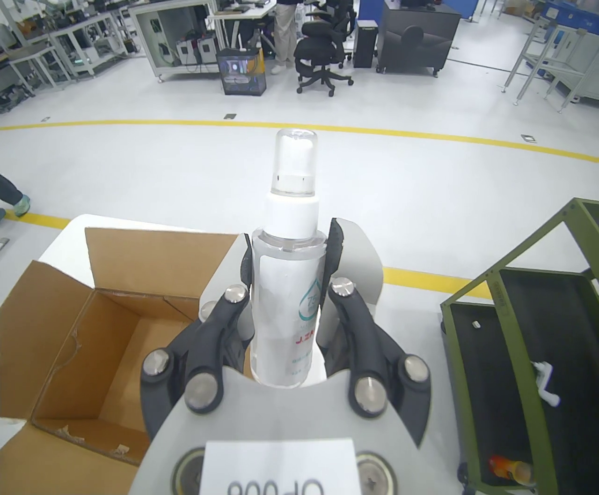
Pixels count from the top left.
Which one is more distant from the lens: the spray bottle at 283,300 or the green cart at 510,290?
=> Looks like the green cart.
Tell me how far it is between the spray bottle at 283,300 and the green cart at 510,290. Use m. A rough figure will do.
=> roughly 0.91 m
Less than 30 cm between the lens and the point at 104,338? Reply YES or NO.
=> NO
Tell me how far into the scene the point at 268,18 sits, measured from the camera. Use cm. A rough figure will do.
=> 257 cm, roughly.
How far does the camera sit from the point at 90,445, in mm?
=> About 279 mm.
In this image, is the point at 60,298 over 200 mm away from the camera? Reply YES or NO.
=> YES
